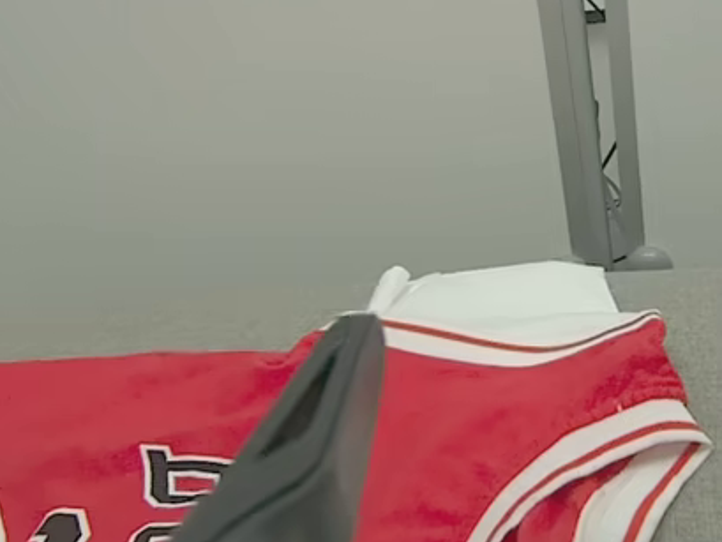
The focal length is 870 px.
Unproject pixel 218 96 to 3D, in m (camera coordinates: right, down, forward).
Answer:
(-0.120, -0.151, 0.794)

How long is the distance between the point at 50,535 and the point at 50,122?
1.972ft

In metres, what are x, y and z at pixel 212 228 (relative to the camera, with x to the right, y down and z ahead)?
(-0.133, -0.039, 0.856)

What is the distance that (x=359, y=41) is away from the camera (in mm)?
730

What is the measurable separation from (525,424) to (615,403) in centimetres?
3.4

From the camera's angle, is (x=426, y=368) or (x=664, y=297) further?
(x=664, y=297)

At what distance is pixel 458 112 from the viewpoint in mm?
731

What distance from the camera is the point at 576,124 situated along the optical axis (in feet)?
2.318

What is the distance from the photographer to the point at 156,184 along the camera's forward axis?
2.798 feet

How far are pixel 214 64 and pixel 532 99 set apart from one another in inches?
10.73

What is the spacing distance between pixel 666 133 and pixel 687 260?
0.390 ft

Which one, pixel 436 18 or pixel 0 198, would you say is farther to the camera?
pixel 0 198

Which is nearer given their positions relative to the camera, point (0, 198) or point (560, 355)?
point (560, 355)

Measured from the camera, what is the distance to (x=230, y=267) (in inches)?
34.32

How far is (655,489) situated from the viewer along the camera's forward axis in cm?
27.1

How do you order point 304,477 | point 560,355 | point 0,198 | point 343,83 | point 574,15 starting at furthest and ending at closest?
point 0,198
point 343,83
point 574,15
point 560,355
point 304,477

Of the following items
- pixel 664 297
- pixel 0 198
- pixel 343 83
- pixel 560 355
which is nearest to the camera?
pixel 560 355

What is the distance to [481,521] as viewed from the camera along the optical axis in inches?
10.73

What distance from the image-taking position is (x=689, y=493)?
0.270 metres

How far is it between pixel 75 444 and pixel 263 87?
1.509ft

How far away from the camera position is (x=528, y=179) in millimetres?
738

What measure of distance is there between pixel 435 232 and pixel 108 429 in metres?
0.447

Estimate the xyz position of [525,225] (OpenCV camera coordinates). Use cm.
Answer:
(14.3, -4.0, 75.8)
